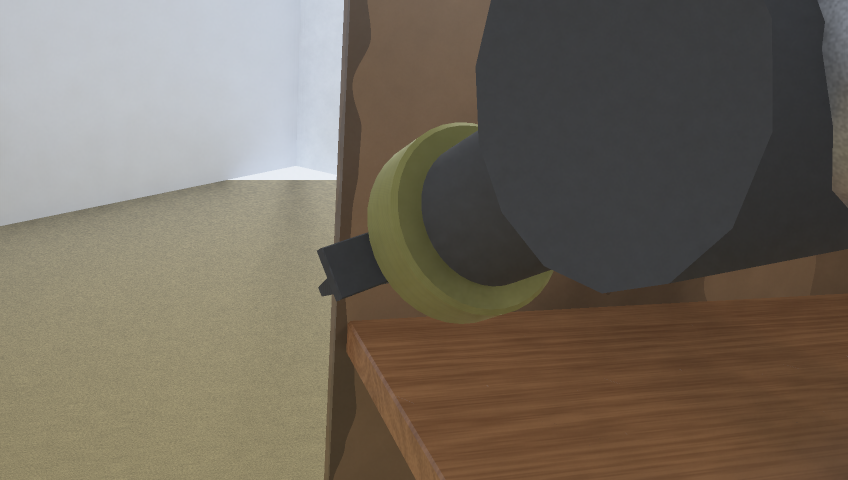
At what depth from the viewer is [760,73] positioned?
177 mm

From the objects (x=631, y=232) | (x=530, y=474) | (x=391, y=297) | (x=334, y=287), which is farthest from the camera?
(x=391, y=297)

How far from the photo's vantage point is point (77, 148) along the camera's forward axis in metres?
3.739

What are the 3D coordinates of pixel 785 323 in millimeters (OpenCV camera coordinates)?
(329, 76, 792)

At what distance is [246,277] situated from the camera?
3142 mm

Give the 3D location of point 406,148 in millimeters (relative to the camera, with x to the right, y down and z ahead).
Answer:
(-7, -37, 354)

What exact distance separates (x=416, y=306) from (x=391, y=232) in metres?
0.036

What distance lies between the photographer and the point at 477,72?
0.835 feet

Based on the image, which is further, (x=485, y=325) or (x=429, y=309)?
(x=485, y=325)

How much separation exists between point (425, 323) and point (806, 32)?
1.863 feet

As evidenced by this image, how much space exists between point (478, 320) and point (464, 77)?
0.367m

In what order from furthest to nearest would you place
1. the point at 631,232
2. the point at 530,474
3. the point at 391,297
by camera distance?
the point at 391,297 → the point at 530,474 → the point at 631,232

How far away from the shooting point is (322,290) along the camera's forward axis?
0.463m

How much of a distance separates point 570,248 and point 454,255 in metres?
0.107

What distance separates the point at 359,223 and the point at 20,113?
3230 mm

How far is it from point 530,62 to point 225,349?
2417 mm

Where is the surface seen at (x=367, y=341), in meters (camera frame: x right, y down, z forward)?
(-0.045, 0.080, 0.687)

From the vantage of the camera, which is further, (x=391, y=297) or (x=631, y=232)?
(x=391, y=297)

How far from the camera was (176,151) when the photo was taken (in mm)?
4206

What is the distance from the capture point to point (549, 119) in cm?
23.1

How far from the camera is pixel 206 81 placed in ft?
14.011

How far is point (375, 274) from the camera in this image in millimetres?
357
